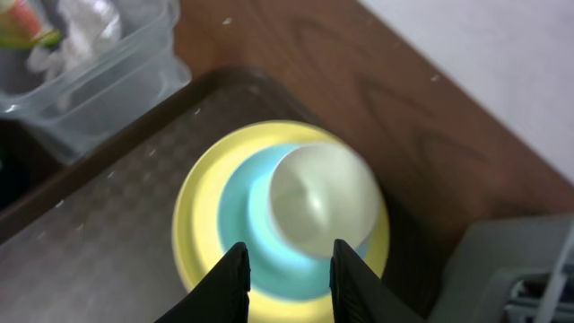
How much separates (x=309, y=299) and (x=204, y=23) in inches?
12.06

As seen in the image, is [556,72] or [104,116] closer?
[104,116]

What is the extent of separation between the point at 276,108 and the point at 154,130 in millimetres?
122

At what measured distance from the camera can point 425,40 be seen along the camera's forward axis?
0.372m

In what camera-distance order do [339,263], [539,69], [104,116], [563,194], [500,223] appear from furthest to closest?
[563,194] > [539,69] > [500,223] > [104,116] > [339,263]

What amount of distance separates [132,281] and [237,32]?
0.905ft

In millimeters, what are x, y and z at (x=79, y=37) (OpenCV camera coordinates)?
(-180, -108, 252)

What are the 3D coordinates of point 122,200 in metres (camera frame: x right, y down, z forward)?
(-0.139, 0.035, 0.249)

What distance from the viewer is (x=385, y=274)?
269 millimetres

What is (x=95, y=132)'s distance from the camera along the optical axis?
25.2 centimetres

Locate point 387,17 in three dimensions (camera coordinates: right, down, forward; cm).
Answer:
(13.8, -19.2, 38.9)

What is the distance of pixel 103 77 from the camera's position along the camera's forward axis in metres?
0.192

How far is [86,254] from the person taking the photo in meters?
0.231

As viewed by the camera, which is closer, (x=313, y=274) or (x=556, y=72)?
(x=313, y=274)

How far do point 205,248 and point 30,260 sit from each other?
0.132 m

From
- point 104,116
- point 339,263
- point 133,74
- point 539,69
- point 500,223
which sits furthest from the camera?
point 539,69

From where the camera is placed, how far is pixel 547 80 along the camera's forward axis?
0.304 metres

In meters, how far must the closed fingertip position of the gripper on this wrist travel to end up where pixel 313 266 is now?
0.149

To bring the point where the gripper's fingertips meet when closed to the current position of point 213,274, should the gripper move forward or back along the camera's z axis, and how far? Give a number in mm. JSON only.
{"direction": "back", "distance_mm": 26}

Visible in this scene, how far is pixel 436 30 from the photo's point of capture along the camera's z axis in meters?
0.354

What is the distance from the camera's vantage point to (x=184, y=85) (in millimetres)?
287

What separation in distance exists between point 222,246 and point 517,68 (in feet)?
1.179

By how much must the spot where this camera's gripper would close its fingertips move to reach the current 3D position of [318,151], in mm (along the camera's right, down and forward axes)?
(24, -41, 106)

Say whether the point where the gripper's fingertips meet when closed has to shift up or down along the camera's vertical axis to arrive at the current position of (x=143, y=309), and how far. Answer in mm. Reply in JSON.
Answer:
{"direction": "down", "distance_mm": 82}

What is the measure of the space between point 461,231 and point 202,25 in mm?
365

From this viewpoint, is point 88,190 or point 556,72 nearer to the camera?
point 88,190

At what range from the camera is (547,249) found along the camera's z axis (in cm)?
21.4
